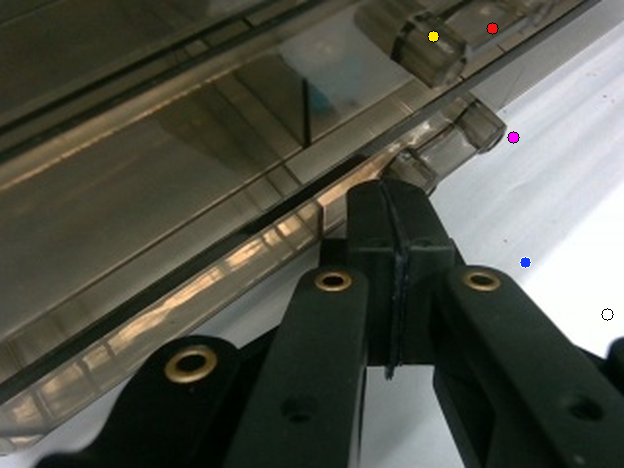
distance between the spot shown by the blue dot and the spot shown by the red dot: 66 millimetres
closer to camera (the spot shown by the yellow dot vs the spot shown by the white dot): the spot shown by the yellow dot
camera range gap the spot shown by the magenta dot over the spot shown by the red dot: 55 millimetres
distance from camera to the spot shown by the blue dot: 115 millimetres
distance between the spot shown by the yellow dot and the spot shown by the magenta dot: 75 millimetres
